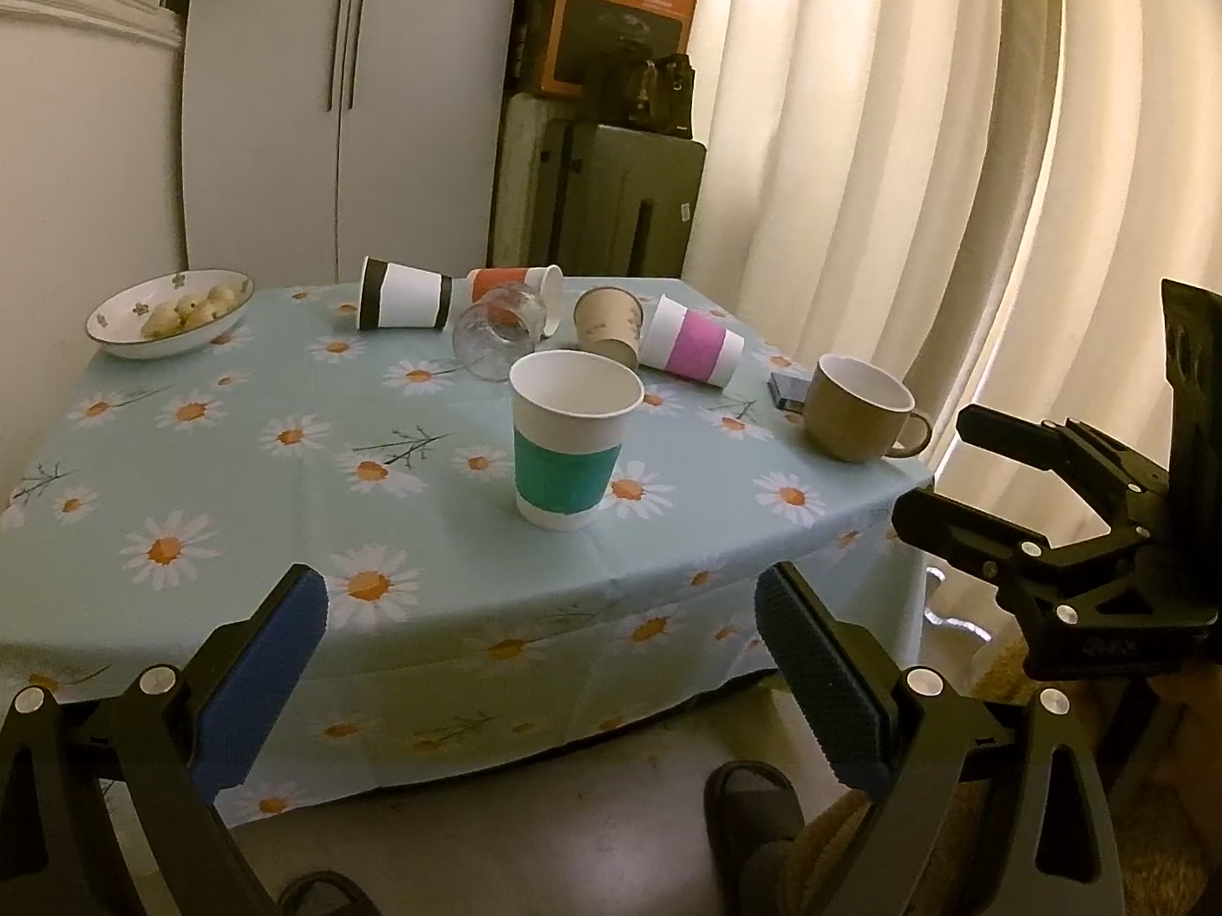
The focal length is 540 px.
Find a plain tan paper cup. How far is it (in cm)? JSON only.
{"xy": [607, 316], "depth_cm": 48.2}
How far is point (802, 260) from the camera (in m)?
1.087
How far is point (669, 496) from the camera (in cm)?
36.6
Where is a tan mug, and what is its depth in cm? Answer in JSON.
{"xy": [857, 406], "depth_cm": 38.9}
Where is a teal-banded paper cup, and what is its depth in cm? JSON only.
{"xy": [568, 476], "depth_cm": 29.8}
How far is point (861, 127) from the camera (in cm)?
83.2
